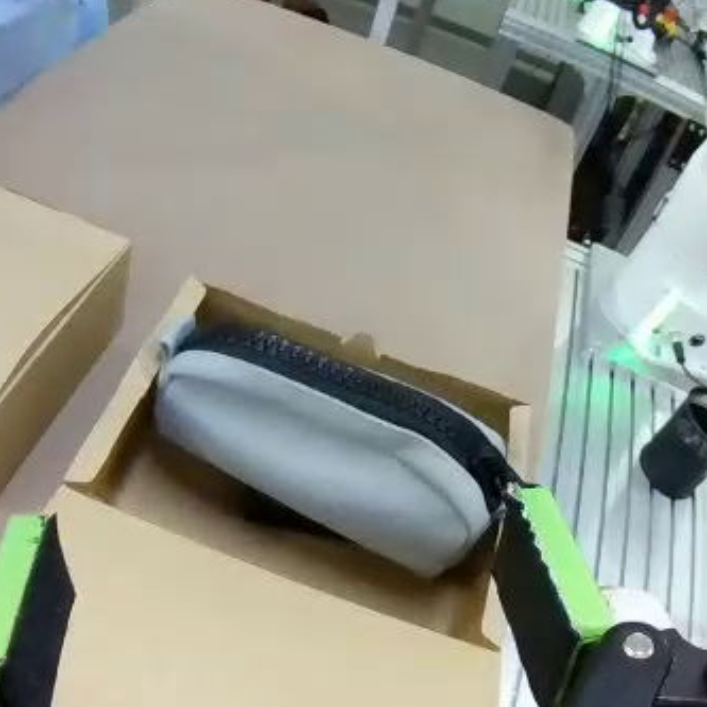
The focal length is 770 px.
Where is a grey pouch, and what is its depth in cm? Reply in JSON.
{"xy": [378, 461], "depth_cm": 43.6}
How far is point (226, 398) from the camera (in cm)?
44.9
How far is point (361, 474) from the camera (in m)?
0.439
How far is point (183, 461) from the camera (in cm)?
51.6
